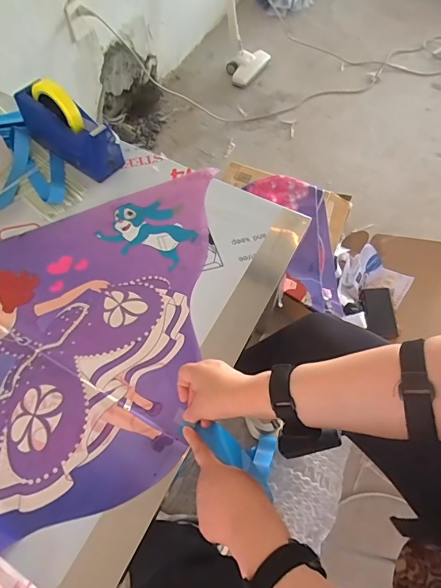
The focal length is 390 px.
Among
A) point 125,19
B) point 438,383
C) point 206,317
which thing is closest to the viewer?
point 438,383

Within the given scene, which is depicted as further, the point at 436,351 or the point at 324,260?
the point at 324,260

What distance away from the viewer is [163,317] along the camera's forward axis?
0.61 m

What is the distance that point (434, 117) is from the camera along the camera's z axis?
59.07 inches

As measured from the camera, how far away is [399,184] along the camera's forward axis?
4.388 ft

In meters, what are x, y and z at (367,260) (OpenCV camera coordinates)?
(0.419, -0.096, 1.125)

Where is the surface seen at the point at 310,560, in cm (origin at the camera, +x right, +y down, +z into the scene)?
(8.0, 23.6, 35.0)

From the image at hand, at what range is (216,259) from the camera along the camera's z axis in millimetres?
665

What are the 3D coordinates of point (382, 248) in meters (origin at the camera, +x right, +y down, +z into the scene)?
(0.479, -0.134, 1.167)

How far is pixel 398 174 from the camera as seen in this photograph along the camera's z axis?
1.36 metres

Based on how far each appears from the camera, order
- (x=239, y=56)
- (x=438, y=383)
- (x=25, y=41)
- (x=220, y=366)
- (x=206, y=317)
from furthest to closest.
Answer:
(x=239, y=56)
(x=25, y=41)
(x=206, y=317)
(x=220, y=366)
(x=438, y=383)

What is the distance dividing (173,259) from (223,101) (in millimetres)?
1116

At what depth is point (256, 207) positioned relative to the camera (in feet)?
2.39

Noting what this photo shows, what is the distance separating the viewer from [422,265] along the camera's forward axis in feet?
3.71

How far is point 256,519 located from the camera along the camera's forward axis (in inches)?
15.08

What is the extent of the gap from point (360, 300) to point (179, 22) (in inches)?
50.80

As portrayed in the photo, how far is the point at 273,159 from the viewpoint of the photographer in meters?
1.41

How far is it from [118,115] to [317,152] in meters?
0.75

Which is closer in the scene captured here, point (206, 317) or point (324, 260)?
point (206, 317)

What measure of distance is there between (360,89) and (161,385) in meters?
1.51

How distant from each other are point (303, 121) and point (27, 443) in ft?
4.65

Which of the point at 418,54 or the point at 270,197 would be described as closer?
the point at 270,197

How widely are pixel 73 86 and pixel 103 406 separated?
984 millimetres
